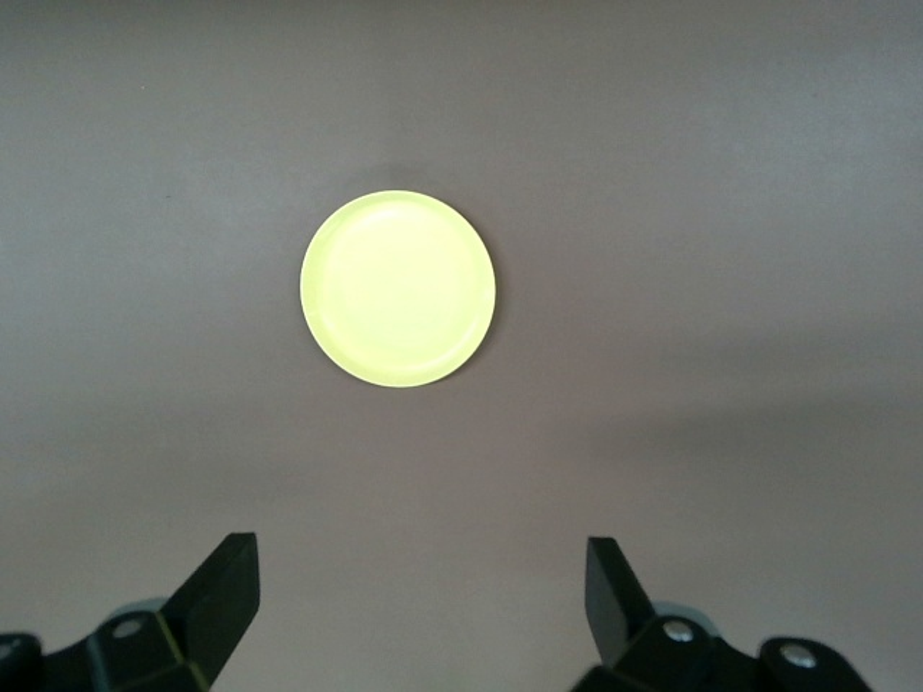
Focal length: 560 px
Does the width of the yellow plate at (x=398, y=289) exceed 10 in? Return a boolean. false
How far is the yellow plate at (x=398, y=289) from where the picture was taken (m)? about 0.541 m
